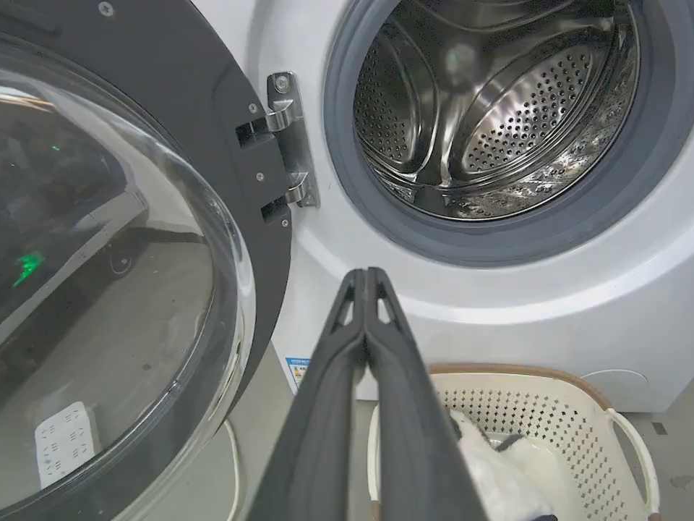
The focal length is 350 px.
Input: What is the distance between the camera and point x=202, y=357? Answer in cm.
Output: In camera coordinates, point x=202, y=357 has a depth of 32.9 cm.
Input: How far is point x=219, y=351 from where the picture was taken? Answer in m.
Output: From where the picture was taken, point x=219, y=351 is about 0.303 m away.
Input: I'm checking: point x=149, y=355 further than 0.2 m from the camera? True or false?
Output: true
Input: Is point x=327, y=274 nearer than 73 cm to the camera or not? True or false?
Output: true
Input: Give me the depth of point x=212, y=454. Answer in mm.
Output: From the viewpoint of this photo, point x=212, y=454 is 603 mm away.
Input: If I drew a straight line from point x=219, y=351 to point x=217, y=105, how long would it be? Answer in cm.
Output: Measured point to point, point x=219, y=351 and point x=217, y=105 are 20.4 cm apart.
